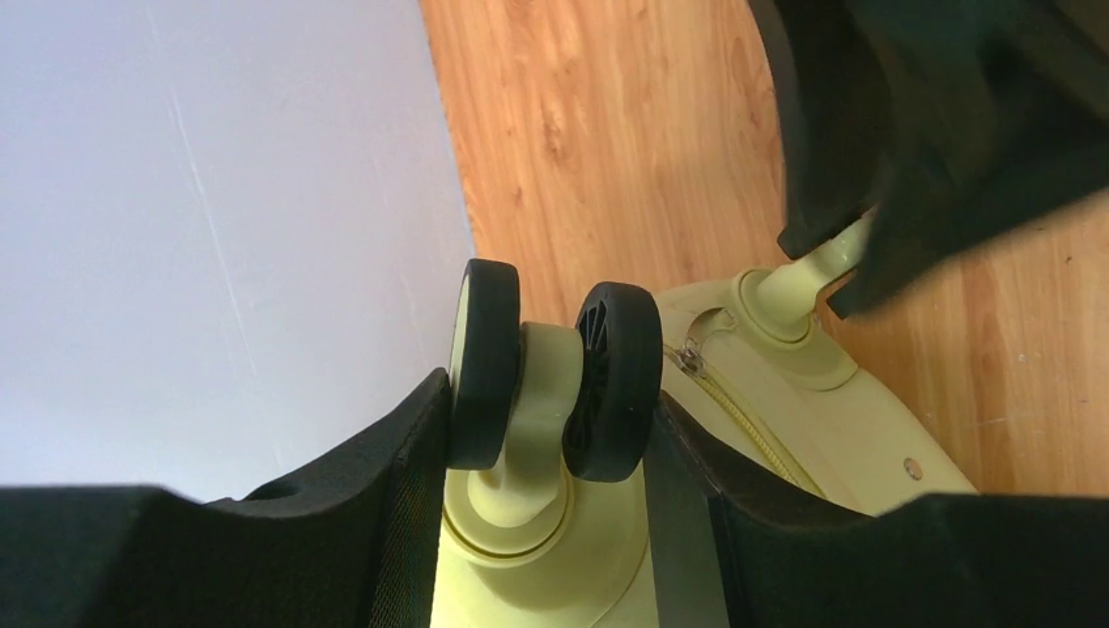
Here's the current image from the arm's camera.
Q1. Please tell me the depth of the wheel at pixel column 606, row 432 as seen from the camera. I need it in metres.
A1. Roughly 0.133 metres.

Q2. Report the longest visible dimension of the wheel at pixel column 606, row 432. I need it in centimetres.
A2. Roughly 4.9 centimetres.

